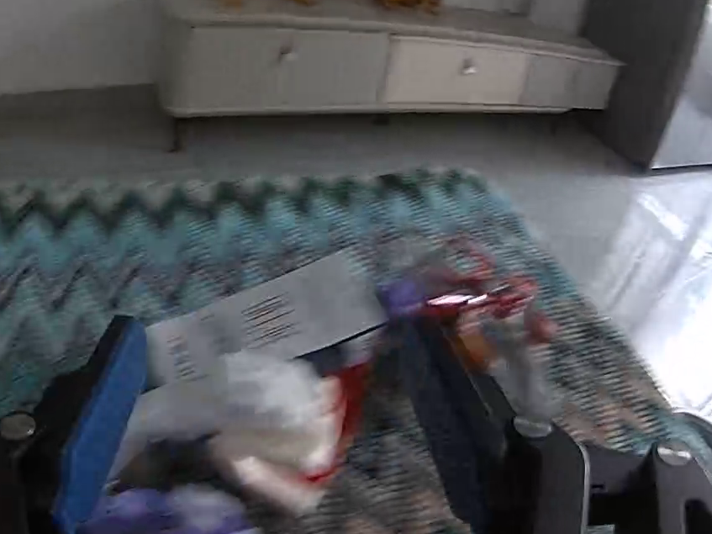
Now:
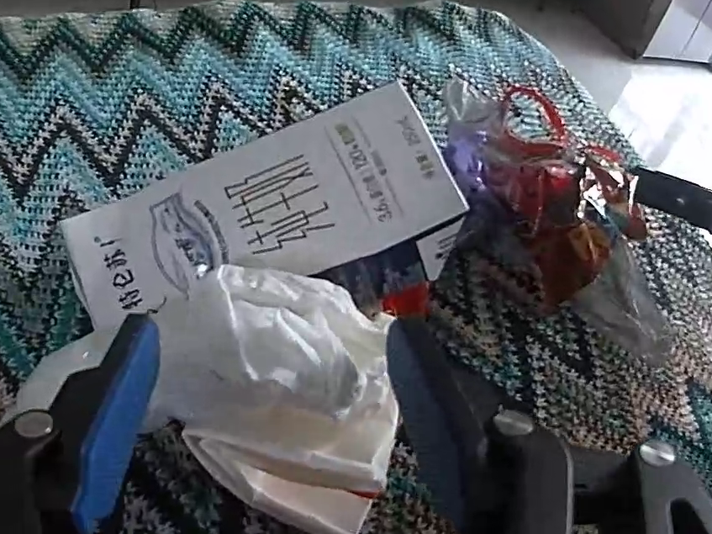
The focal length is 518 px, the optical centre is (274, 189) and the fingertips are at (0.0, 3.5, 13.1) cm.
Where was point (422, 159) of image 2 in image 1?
[361, 295]
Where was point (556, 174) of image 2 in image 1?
[447, 305]
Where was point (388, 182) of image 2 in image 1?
[336, 309]
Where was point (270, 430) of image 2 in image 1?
[255, 440]
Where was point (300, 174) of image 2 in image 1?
[285, 304]
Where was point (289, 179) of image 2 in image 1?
[279, 306]
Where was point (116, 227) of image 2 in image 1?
[180, 331]
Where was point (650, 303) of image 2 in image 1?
[551, 387]
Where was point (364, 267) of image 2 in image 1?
[321, 355]
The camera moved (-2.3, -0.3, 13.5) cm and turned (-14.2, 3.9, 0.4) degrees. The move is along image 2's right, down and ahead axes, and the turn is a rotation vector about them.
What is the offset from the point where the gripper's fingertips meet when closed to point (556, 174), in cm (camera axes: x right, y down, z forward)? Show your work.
In image 1: (447, 305)
Lens distortion: too large to triangulate
Estimated depth: about 18.5 cm
Right of the camera: about 11.3 cm
Down from the camera: about -0.6 cm
Offset = (right, down, depth) - fingertips = (11.3, -0.6, 18.5) - (0.0, 3.5, 13.1) = (11.3, -4.1, 5.4) cm
Would closing now pinch that exact spot? no
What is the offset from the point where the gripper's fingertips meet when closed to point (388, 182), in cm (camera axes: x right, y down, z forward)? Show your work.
In image 1: (336, 309)
Lens distortion: small
Corrected for the turn = (336, 309) rotated by (14.2, -3.9, -0.4) degrees = (300, 178)
Disparity in x = 300 - 388 = -88 px
Pixels from centre = 300 - 274 = 26 px
Depth = (focal length * move right - pixels from centre * move ahead) / disparity = (518 * (-2.3) - 26 * 13.5) / (-88) = (-1191.4 - 351) / (-88) = -1542.4 / (-88) = 17.5 cm
Right of the camera = (x - centre x) * depth / focal length = (388 - 274) * 17.5 / 518 = 3.9 cm
Down from the camera = (y - centre y) * depth / focal length = (182 - 189) * 17.5 / 518 = -0.2 cm
Offset = (right, down, depth) - fingertips = (3.9, -0.2, 17.5) - (0.0, 3.5, 13.1) = (3.9, -3.7, 4.4) cm
Would closing now pinch that exact spot? no
